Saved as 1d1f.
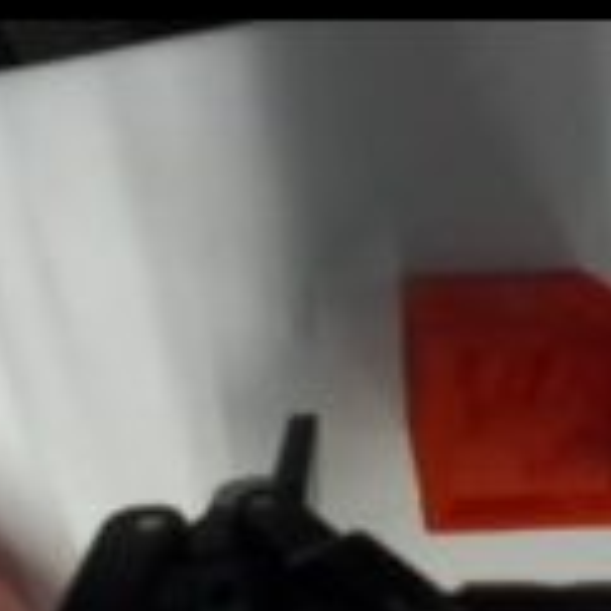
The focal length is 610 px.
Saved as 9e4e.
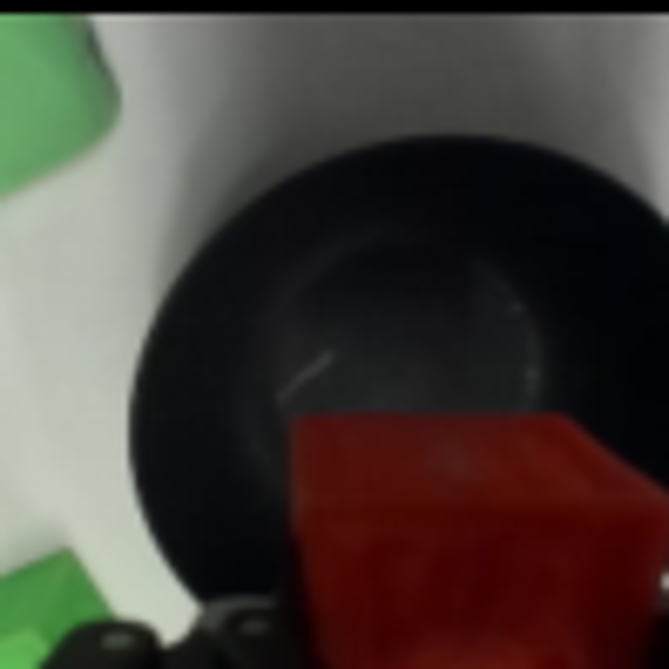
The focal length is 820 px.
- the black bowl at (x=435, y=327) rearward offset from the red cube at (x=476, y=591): 0.174 m
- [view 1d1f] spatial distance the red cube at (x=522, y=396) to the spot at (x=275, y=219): 0.089 m
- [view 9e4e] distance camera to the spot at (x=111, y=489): 0.308 m
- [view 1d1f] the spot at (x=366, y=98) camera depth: 0.175 m
